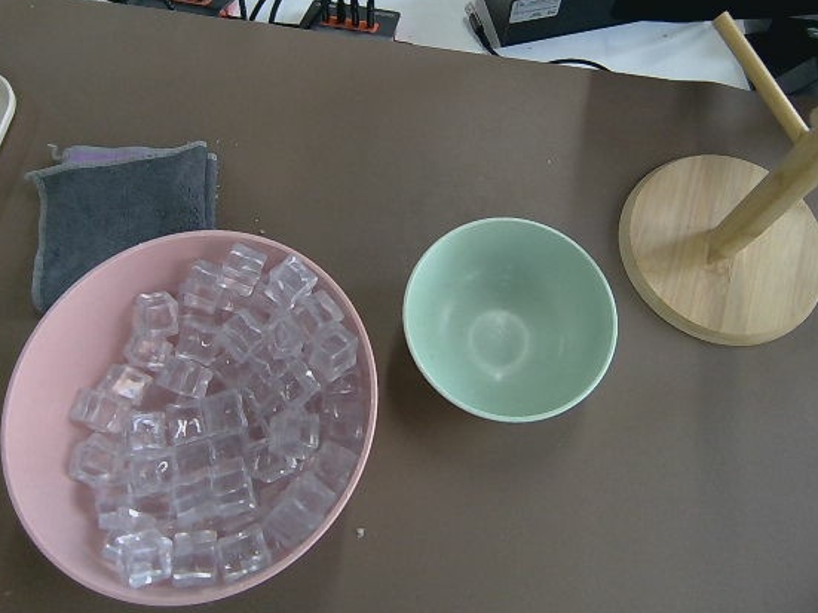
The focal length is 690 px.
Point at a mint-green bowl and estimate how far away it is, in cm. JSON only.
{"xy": [509, 312], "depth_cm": 47.8}
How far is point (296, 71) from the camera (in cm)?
56.9
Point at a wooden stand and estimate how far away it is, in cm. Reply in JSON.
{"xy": [723, 257], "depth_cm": 49.6}
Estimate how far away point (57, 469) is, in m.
0.387
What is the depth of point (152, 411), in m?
0.417
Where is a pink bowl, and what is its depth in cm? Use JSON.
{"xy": [80, 334], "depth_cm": 40.6}
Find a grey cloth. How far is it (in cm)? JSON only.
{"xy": [110, 201], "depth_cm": 51.0}
